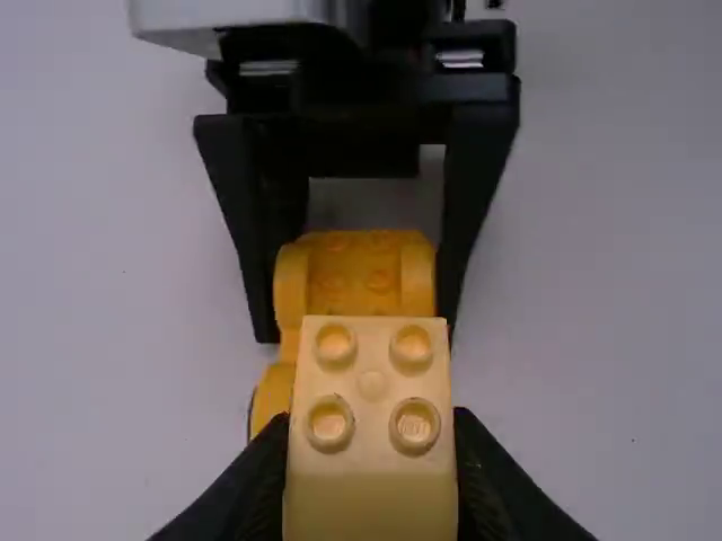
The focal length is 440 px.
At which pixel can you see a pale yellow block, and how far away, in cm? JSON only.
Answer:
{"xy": [371, 486], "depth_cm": 7.9}

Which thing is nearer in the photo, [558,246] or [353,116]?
[353,116]

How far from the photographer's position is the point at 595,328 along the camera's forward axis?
168 millimetres

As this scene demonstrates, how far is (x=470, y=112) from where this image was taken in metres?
0.12

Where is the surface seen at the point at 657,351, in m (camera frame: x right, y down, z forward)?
(0.107, 0.028, 0.163)

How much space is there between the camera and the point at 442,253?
5.41 inches

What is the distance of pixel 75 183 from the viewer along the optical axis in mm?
222

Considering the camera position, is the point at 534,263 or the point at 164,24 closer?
the point at 164,24

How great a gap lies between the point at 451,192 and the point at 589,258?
0.09 m

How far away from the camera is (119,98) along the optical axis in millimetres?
255

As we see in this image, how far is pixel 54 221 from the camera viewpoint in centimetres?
21.0

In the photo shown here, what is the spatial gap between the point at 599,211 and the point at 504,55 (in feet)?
0.33

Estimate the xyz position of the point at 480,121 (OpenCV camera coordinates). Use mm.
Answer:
(31, -43, 123)

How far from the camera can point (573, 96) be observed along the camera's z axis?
0.775ft

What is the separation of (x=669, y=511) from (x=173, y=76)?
0.32 m

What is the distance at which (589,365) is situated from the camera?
161mm

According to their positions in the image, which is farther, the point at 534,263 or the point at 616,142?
the point at 616,142

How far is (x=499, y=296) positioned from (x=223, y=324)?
0.366ft
